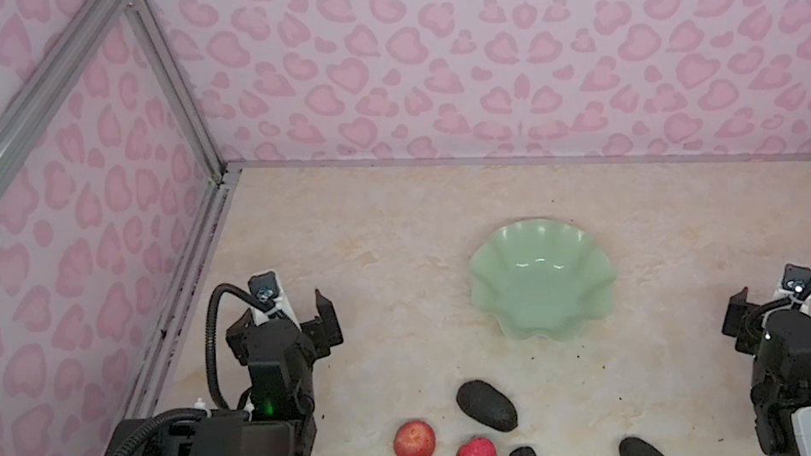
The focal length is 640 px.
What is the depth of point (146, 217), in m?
1.06
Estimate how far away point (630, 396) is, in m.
0.93
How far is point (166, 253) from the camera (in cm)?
111.6
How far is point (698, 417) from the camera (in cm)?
91.3
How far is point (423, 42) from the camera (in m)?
1.07
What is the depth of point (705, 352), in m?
0.99
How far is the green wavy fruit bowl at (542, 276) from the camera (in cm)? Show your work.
Endpoints: (470, 276), (615, 276)
True span ≈ 22.9 cm
Span in the image = 615 - 470 = 145 px
Depth = focal length · true span / span in the image = 640 · 22.9 / 145 = 101.1 cm
